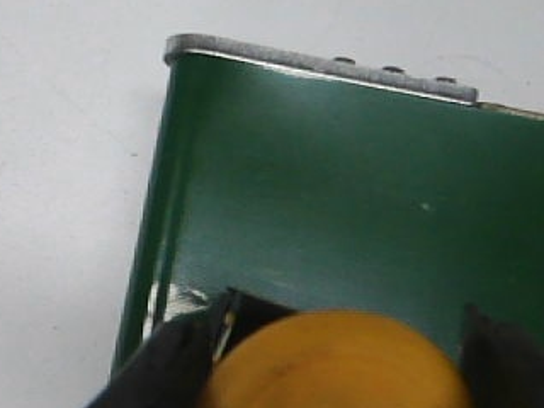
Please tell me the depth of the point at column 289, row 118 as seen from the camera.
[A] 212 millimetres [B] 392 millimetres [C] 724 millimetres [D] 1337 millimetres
[A] 212 millimetres
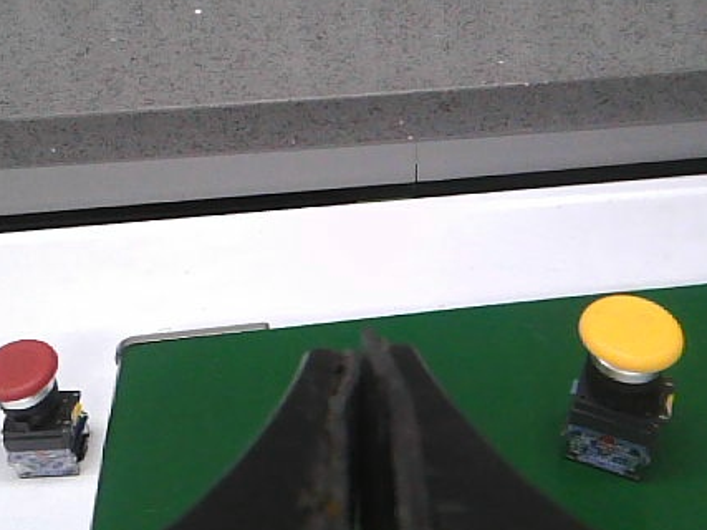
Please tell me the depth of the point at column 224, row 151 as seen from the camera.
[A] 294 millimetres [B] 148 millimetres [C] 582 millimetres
[C] 582 millimetres
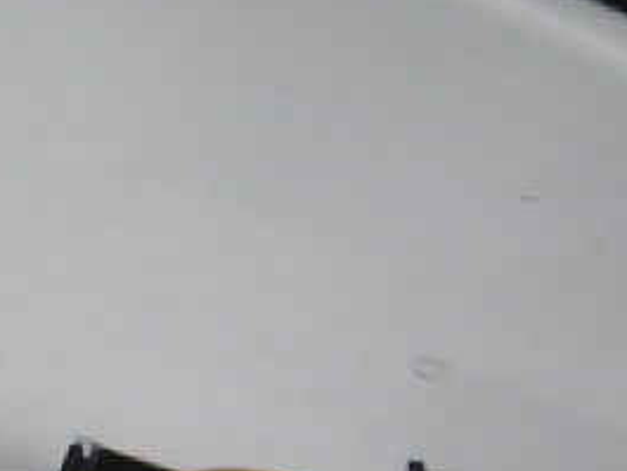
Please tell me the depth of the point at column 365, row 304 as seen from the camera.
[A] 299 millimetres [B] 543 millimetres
[A] 299 millimetres
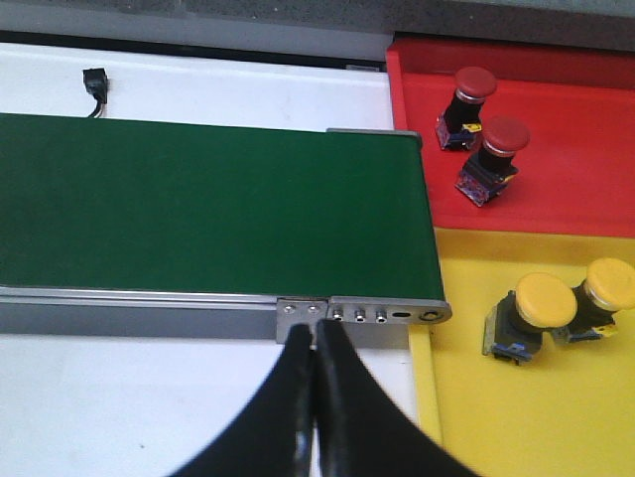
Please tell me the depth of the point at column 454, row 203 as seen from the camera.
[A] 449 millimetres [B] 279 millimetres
[A] 449 millimetres
